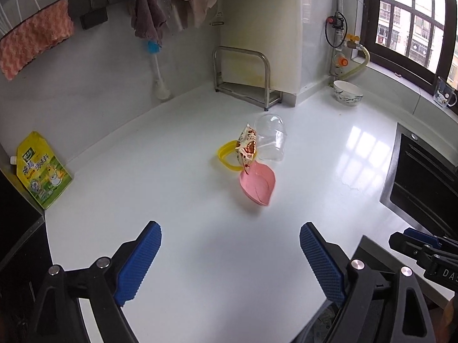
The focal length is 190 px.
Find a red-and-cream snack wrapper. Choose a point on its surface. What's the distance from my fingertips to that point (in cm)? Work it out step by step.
Where the fingertips would meet: pixel (230, 222), depth ≈ 13.1 cm
Red-and-cream snack wrapper: pixel (245, 145), depth ≈ 36.4 cm
Ahead = object depth - fingertip depth = 36.4 - 13.1 = 23.3 cm
Right of the fingertips ≈ 2.8 cm
Down from the fingertips ≈ -8.4 cm
Distance = √(ahead² + right² + down²) = √(23.3² + 2.8² + (-8.4)²) = 24.9 cm
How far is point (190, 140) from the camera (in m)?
0.46
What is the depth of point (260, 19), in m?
0.38
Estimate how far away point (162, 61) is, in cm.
44.7
